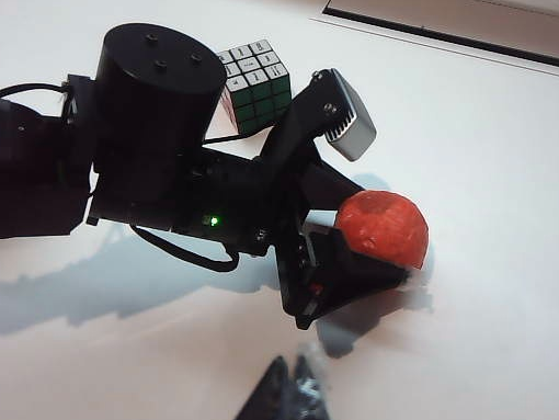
[request] To keep the orange-red fruit seen at (383, 225) from colliding with the cube seen at (257, 95), which sideways direction in the image should it not be moved, left or right?
[reply] left
[request] After a left-right flip of the image, is the orange-red fruit seen at (383, 225) to the right or left of the cube seen at (257, 95)?
[reply] left
[request] If this photo were flipped upside down, would the cube seen at (257, 95) appear below the orange-red fruit seen at (383, 225)?
[reply] yes
